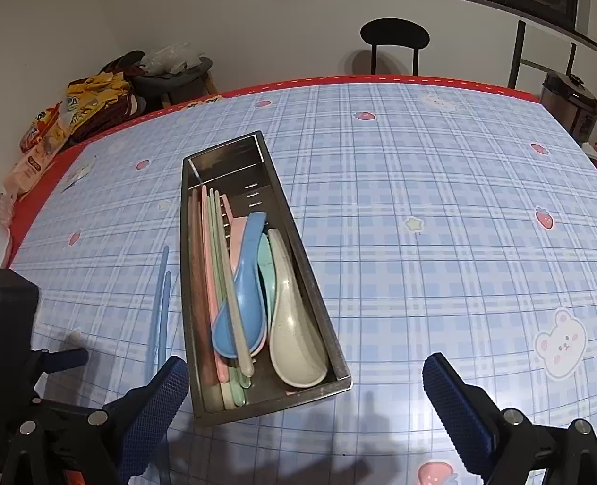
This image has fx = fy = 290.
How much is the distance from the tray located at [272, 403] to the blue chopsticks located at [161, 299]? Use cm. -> 16.1 centimetres
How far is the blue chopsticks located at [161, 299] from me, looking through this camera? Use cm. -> 25.0 centimetres
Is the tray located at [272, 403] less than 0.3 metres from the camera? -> yes
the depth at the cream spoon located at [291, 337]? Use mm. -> 187 millimetres
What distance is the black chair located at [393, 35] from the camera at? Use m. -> 0.803 metres
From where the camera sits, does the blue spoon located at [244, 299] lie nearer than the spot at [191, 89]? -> yes
